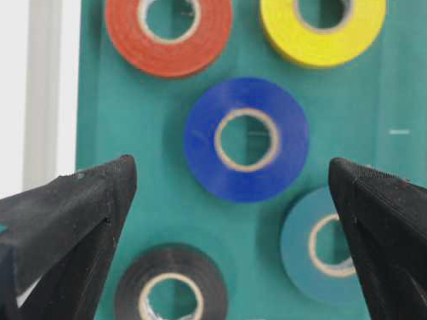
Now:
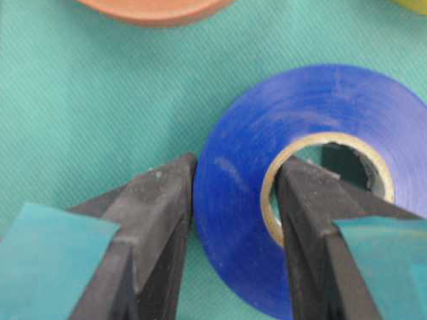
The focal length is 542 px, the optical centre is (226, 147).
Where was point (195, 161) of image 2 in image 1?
moved
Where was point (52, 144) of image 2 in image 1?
[123, 137]
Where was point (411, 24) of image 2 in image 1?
[297, 73]
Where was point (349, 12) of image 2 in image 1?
[266, 69]
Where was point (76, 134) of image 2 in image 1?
[134, 132]
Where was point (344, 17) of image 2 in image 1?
[264, 71]
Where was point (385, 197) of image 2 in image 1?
[278, 149]
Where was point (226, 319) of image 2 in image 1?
[212, 226]
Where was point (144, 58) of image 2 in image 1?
[167, 94]
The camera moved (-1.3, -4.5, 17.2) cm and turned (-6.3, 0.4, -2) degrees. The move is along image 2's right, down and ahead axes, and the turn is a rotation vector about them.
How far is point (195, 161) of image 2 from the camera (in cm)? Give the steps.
In image 1: it moved, so can't triangulate
Depth by eye: about 16.1 cm
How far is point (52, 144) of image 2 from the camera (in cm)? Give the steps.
In image 1: (123, 137)
Lens distortion: small
With the camera's turn undone = (123, 137) rotated by (6.3, -0.4, 2) degrees = (120, 73)
Disparity in y = 73 - 144 = -71 px
Pixels from centre = 73 - 147 = -74 px
Depth = (focal length * move down - pixels from centre * move ahead) / disparity = (542 * (-4.5) - (-74) * 17.2) / (-71) = (-2439 - (-1272.8)) / (-71) = -1166.2 / (-71) = 16.4 cm
